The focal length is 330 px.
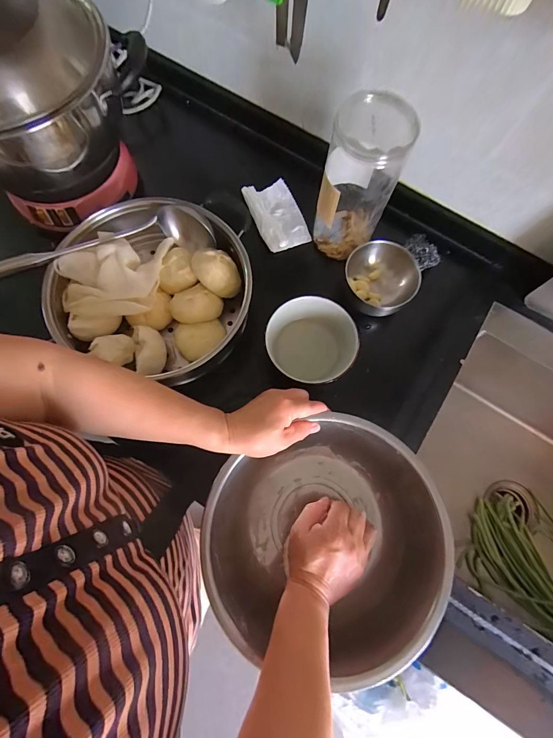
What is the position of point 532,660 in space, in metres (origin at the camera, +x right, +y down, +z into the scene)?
(0.318, 0.362, 0.409)

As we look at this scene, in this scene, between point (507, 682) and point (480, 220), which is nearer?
point (507, 682)

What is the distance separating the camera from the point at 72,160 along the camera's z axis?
0.456 meters

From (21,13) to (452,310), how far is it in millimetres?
731

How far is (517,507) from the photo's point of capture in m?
0.619

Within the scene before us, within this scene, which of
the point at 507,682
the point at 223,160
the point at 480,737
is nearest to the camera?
the point at 507,682

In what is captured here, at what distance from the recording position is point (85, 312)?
0.455m

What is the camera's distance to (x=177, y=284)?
0.496 metres

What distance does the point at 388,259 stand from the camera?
511mm

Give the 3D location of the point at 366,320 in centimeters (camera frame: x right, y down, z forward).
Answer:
(14.6, -7.9, 53.4)

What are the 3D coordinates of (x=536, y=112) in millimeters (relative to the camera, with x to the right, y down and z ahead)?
(312, -307, 395)

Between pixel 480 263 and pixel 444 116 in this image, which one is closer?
pixel 444 116

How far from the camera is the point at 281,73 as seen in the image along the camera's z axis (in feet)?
1.658

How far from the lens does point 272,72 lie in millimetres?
513

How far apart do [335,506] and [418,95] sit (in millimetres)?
532

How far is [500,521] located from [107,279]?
2.553ft

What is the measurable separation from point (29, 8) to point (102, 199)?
0.219 metres

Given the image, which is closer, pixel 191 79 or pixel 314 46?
pixel 314 46

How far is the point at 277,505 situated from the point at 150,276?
0.372 metres

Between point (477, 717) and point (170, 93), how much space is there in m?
1.976

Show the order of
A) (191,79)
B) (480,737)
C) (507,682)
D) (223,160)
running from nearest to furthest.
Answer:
1. (507,682)
2. (191,79)
3. (223,160)
4. (480,737)

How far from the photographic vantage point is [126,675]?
168mm

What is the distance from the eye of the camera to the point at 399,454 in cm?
38.6
